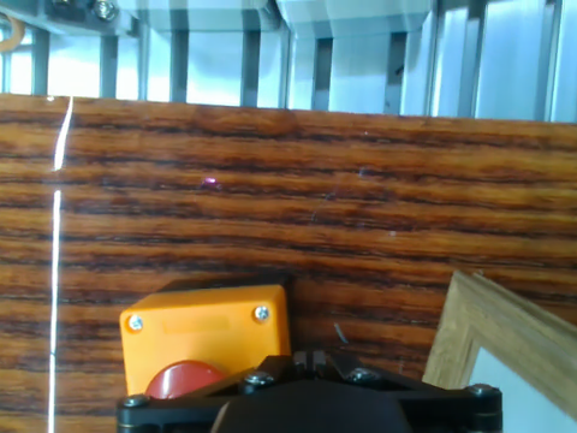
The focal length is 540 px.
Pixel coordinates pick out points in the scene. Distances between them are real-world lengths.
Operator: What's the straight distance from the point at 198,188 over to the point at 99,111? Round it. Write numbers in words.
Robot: three inches
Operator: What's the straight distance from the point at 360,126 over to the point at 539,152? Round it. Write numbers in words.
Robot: four inches
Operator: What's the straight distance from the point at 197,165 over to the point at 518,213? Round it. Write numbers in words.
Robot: seven inches
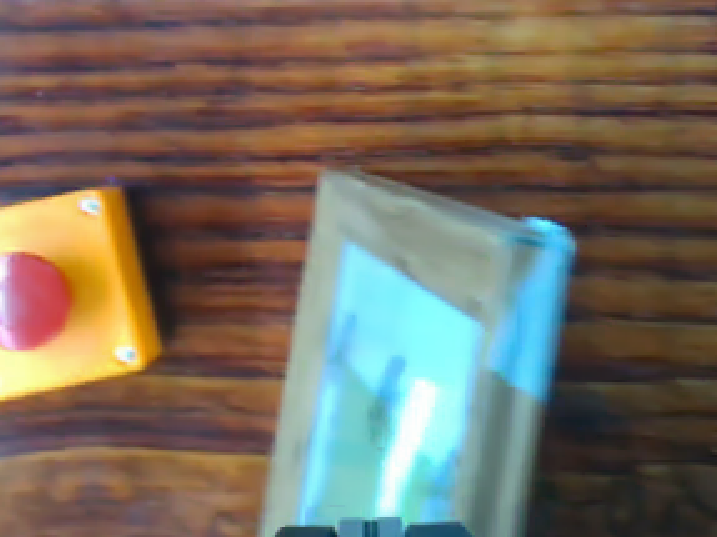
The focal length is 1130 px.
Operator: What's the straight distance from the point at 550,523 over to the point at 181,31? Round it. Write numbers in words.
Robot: eleven inches
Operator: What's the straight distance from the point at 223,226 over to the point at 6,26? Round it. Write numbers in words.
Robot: five inches
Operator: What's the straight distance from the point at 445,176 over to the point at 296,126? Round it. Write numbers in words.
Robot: three inches
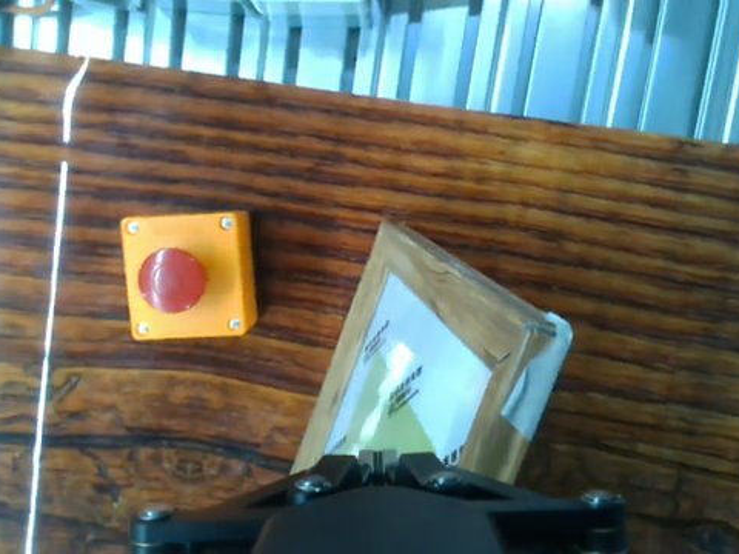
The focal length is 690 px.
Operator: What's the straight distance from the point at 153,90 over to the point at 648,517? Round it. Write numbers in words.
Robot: sixteen inches
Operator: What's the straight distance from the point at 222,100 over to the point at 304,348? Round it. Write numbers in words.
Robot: six inches
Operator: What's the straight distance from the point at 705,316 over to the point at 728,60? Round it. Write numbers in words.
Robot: six inches
